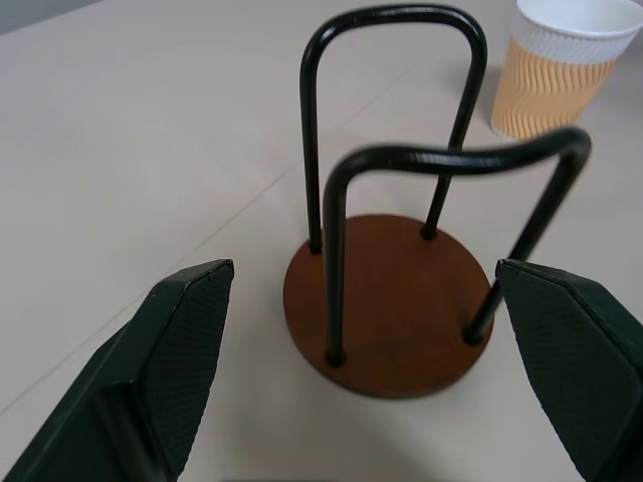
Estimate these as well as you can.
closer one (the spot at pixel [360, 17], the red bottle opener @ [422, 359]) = Red bottle opener not found.
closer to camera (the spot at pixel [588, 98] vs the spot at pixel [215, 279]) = The spot at pixel [215, 279].
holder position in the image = [391, 310]
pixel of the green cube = Green cube not found.
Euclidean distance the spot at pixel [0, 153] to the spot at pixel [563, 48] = 0.401 m.
